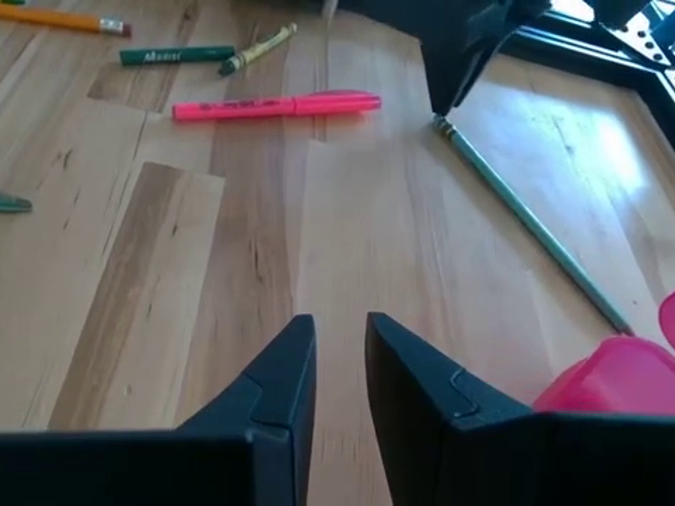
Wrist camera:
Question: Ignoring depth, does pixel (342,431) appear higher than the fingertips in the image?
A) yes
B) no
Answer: B)

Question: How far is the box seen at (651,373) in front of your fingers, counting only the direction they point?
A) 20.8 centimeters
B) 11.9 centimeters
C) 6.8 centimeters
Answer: C)

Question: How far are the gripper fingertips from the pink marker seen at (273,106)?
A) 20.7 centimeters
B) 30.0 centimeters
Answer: A)

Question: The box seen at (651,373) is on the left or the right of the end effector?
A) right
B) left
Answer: A)

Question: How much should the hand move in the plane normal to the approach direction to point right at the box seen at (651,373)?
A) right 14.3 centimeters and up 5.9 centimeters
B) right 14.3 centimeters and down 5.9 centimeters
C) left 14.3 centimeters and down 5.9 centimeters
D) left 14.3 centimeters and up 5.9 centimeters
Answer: B)

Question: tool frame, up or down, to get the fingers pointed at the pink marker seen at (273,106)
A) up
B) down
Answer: A)

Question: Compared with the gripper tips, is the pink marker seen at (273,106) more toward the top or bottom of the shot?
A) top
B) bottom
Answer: A)

